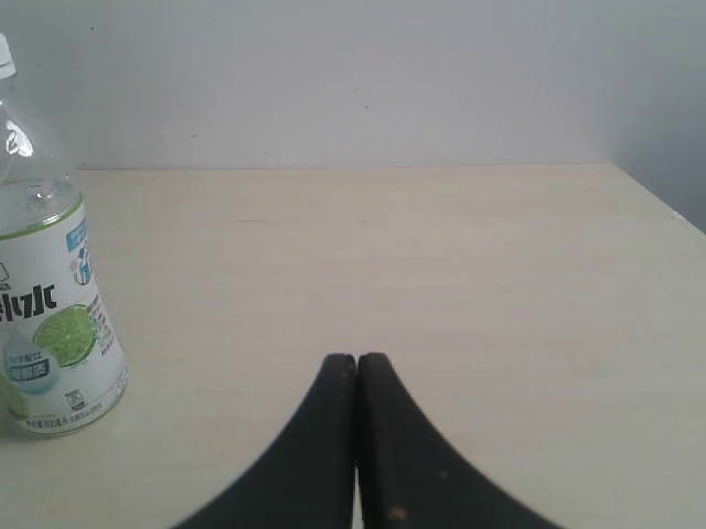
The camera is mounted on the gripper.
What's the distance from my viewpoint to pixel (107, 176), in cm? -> 66.1cm
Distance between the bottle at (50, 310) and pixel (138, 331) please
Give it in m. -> 0.133m
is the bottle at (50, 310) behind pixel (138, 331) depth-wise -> no
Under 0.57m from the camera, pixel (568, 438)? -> yes
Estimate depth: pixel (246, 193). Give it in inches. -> 24.9in
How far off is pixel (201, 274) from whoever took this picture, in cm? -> 49.1cm
